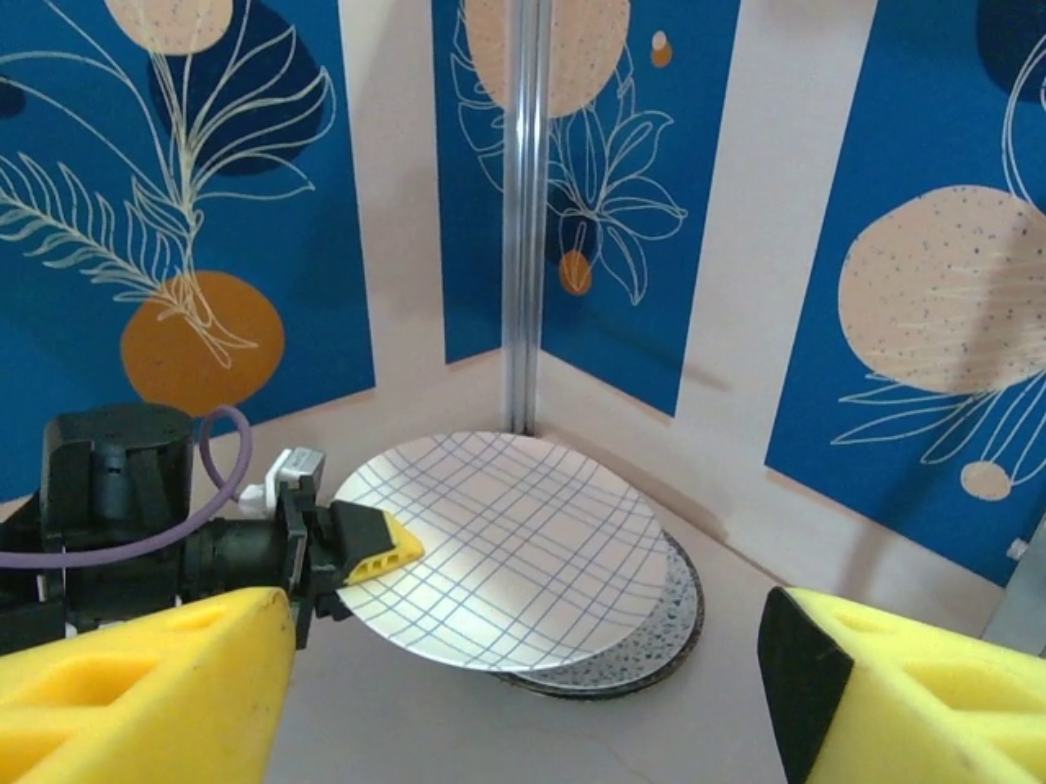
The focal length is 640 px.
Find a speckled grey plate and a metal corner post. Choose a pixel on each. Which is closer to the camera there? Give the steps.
Speckled grey plate: at (659, 645), depth ≈ 59.4 cm
Metal corner post: at (535, 123), depth ≈ 80.2 cm
Depths: 59.4 < 80.2
Answer: speckled grey plate
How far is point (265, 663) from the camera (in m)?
0.085
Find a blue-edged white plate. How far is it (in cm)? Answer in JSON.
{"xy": [543, 567], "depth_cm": 47.3}
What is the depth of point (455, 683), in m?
0.592
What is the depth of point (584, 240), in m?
0.815
